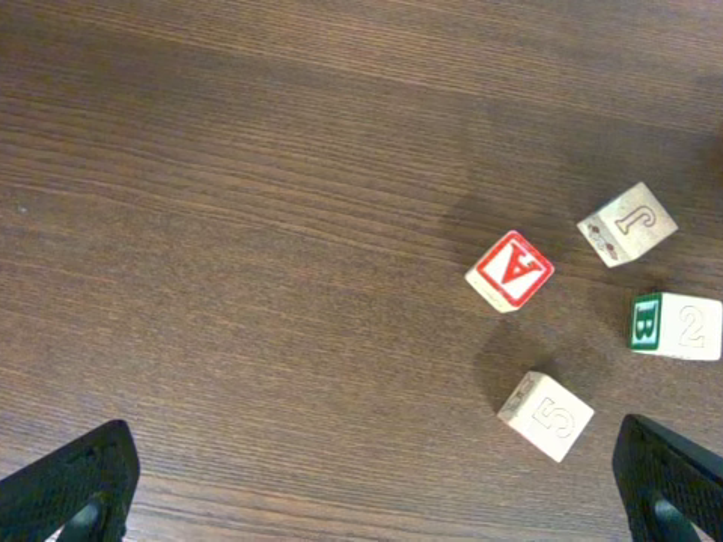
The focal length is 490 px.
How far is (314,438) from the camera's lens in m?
0.263

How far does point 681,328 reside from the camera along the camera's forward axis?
23.4 cm

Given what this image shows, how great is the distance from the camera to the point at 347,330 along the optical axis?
0.272 meters

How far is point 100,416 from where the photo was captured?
270 millimetres

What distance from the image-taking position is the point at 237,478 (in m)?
0.262

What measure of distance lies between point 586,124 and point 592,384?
0.151 m

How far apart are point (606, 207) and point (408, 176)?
10.7 cm

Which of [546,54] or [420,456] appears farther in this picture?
[546,54]

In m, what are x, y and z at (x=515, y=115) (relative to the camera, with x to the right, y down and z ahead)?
(0.092, -0.093, 0.287)

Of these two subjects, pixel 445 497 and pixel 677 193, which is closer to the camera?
pixel 445 497

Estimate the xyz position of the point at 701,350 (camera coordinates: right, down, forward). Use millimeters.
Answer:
(167, 39, 232)

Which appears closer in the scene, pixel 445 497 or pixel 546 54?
pixel 445 497

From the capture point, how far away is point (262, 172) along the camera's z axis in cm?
28.8

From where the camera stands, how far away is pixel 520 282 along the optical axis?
240mm

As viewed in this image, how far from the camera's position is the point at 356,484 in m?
0.259

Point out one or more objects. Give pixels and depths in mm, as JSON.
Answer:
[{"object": "cube", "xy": [512, 271], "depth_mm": 241}]

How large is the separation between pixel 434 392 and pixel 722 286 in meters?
0.174

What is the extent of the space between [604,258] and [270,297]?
0.616 ft
